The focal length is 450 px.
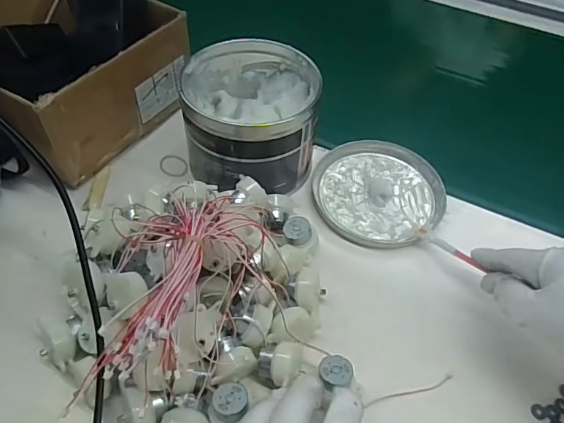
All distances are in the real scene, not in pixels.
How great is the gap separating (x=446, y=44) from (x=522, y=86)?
0.946 feet

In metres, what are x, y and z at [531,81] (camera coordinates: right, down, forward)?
(0.790, -0.413, 1.434)

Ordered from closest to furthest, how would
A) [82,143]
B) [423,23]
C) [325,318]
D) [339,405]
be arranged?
[339,405] < [325,318] < [82,143] < [423,23]

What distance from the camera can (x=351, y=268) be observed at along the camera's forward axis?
0.40 m

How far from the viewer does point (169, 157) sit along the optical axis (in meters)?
0.48

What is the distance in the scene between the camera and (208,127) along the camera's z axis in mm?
388

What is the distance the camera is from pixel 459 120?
1627 mm

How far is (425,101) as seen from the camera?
167.4 cm

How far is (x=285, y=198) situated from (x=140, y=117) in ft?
0.59

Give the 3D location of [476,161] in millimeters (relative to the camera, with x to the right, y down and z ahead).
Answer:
(701, -180, 1633)

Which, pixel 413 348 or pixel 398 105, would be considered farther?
pixel 398 105

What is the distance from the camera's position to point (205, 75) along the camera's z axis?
45.5 centimetres

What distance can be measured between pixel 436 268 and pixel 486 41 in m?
1.35

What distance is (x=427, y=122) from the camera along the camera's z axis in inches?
66.34

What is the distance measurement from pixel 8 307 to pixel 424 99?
158.2 centimetres

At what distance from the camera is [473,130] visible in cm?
160.8

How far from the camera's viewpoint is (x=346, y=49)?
169.5 cm

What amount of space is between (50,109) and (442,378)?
15.01 inches

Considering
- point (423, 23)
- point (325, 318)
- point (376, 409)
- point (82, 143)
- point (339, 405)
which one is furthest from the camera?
point (423, 23)

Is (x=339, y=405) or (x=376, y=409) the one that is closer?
(x=339, y=405)

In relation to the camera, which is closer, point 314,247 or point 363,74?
point 314,247

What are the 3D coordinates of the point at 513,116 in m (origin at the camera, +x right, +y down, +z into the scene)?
(0.770, -0.318, 1.509)

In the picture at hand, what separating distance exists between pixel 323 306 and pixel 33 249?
0.855 feet
